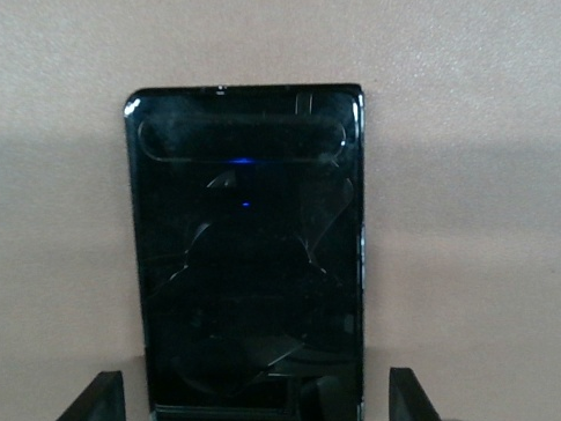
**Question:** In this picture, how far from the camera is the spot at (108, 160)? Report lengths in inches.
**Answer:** approx. 5.5 inches

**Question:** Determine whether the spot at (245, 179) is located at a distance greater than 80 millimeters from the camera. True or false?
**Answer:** true

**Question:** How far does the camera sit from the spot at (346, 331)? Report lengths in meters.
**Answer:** approx. 0.146 meters

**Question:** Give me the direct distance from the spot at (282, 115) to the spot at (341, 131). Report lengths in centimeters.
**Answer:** approx. 1.8 centimeters

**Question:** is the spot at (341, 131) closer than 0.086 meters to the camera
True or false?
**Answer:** false

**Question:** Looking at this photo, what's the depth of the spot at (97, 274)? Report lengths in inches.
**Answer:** approx. 5.8 inches

